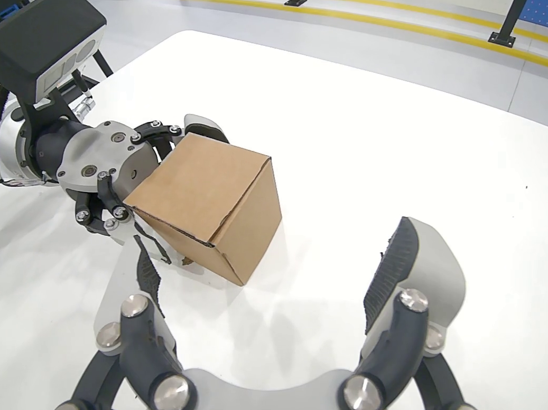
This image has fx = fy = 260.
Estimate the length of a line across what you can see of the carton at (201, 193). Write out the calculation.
Real span ≈ 11.1 cm
Endpoints: (156, 169), (275, 233)
Apparent span = sqrt((275 - 156)^2 + (233 - 169)^2) = 135 px
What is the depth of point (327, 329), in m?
0.200
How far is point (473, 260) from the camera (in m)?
0.209
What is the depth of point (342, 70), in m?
0.373
